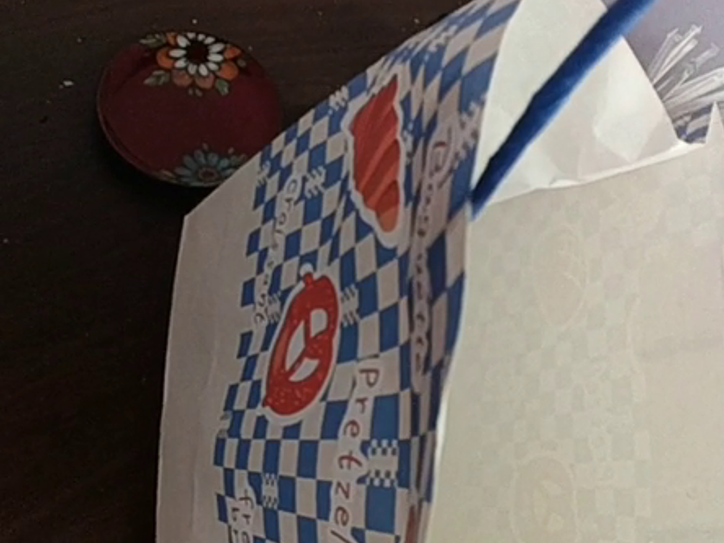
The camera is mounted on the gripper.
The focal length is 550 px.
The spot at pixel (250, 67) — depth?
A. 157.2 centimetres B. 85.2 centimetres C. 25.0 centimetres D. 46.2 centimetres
D

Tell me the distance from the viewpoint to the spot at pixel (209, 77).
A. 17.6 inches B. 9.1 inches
A

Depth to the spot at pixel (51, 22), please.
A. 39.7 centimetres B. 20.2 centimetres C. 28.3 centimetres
A

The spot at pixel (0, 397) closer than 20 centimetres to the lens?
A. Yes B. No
B

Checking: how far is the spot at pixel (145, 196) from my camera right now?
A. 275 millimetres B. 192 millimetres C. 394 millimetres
C

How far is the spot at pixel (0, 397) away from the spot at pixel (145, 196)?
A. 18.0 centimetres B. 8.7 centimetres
A

